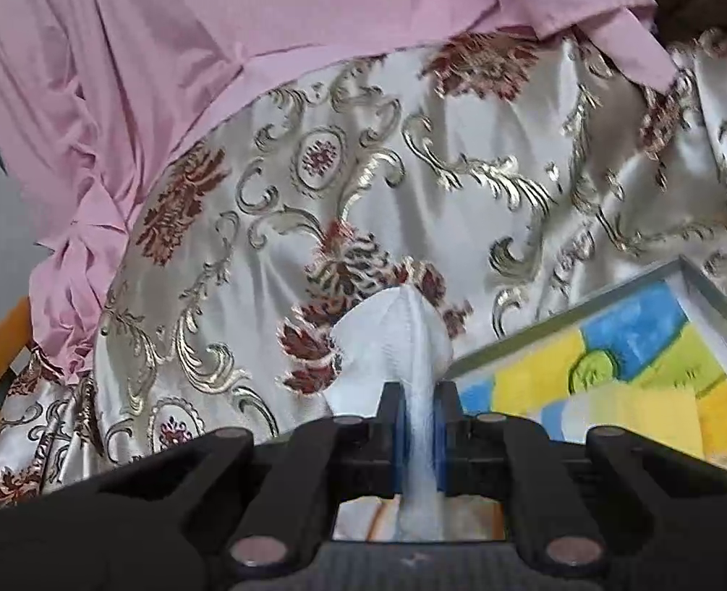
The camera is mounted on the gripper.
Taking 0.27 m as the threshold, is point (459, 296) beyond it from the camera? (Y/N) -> Y
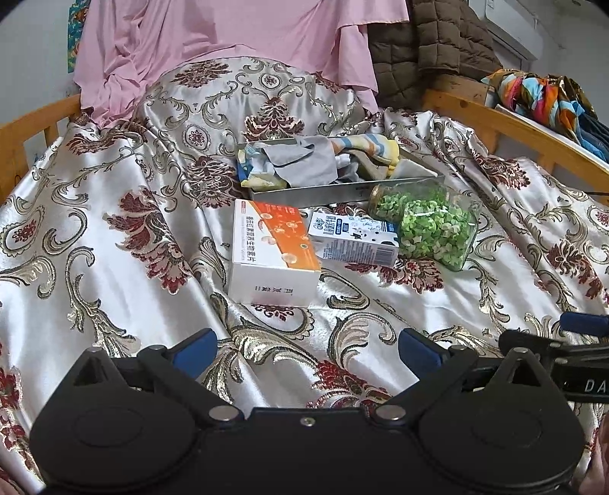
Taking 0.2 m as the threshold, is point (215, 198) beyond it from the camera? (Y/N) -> Y
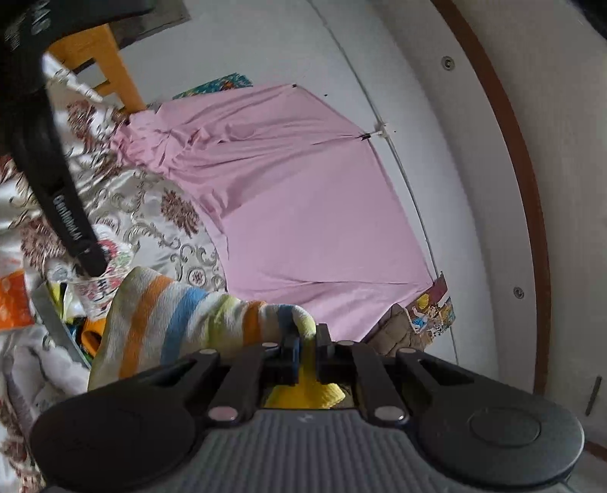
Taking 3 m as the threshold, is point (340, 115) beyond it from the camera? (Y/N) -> N
